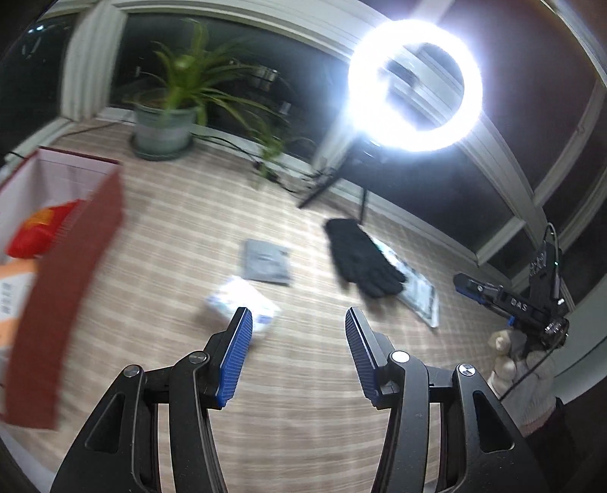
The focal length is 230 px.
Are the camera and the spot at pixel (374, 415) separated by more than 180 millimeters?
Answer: yep
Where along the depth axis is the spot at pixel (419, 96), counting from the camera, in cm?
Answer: Maybe 38.3 centimeters.
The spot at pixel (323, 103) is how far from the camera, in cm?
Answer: Looks like 46.9 centimeters.
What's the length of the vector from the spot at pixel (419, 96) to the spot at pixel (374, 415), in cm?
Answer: About 61.4 centimeters, straight-line.
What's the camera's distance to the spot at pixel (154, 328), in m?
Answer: The depth is 0.215 meters.
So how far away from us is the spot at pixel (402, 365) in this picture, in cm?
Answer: About 6.7 centimeters.
